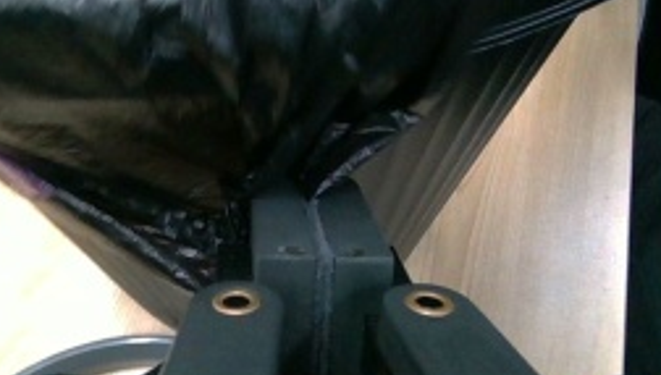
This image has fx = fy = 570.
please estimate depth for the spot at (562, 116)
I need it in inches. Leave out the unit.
15.5
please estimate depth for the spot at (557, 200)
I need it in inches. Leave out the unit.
14.3
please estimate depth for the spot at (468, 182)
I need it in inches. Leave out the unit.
14.4
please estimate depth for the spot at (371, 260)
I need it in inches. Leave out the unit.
3.5
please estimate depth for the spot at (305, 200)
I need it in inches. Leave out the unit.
4.3
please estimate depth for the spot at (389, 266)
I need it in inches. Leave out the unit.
3.6
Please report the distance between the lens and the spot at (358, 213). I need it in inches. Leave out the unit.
4.1
